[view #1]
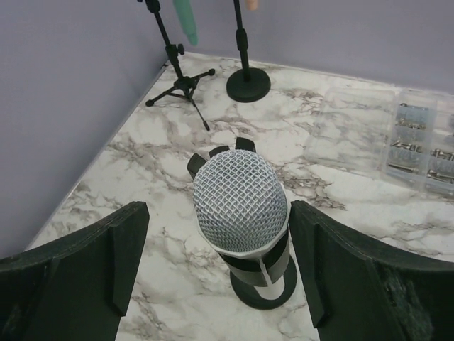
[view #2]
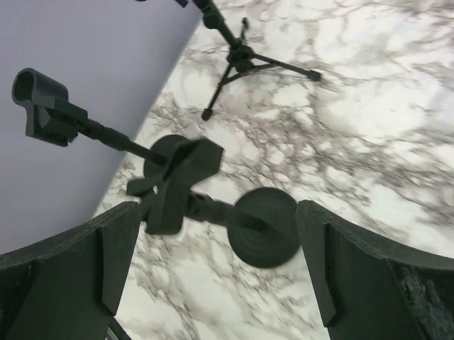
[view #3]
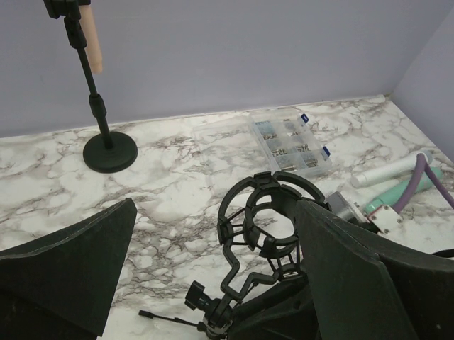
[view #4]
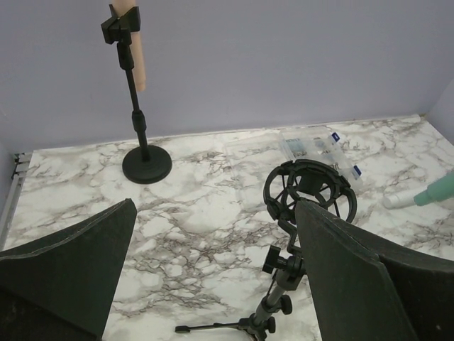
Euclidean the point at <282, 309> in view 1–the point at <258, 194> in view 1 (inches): 14.8
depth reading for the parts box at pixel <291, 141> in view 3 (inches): 27.2
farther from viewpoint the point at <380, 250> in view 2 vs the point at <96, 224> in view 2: point at <96, 224> in view 2
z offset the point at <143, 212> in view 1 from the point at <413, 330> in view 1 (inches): 3.5
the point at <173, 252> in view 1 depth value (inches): 20.0
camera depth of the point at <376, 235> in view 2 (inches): 3.7
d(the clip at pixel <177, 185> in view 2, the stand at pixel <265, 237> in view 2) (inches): 8.0
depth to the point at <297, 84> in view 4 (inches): 27.1
